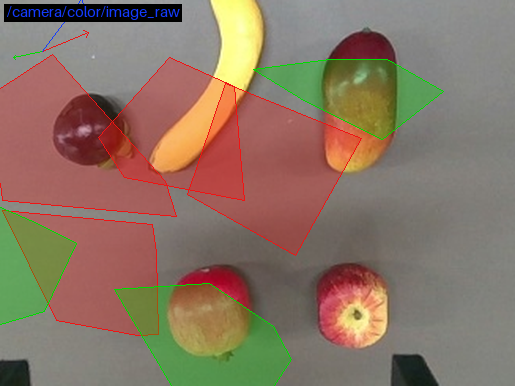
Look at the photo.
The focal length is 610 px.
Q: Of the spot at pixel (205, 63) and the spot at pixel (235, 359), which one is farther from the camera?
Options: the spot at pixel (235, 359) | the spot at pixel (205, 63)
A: the spot at pixel (235, 359)
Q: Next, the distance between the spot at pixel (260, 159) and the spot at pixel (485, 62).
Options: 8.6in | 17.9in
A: 8.6in
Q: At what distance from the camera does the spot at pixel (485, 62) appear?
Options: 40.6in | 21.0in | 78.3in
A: 21.0in
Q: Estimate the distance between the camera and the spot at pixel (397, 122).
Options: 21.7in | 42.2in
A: 21.7in
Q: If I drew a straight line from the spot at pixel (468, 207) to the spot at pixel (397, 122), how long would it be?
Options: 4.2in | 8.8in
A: 4.2in
